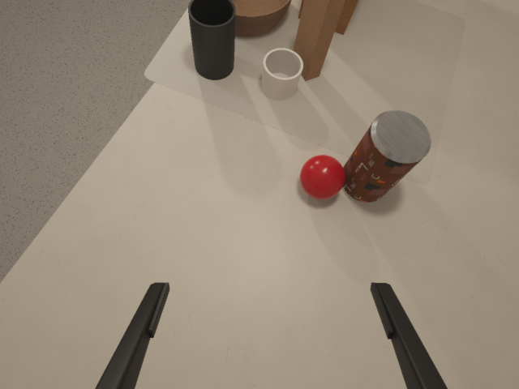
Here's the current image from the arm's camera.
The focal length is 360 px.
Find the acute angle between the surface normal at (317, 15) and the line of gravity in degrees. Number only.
90
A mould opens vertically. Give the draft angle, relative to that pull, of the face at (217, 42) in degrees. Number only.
0
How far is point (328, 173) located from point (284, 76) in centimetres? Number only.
19.8
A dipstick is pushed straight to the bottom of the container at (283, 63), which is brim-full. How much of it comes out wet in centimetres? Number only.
4.5
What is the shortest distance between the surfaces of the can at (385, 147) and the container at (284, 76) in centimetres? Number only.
12.9
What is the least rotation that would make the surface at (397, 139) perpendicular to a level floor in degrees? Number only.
90
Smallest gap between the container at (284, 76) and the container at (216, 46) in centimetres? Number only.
4.6
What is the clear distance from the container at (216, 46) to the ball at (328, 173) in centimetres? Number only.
18.7
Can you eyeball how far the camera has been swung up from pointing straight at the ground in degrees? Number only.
23
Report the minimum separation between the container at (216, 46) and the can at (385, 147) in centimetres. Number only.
21.9
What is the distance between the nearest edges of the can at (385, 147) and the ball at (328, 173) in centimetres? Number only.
0.4
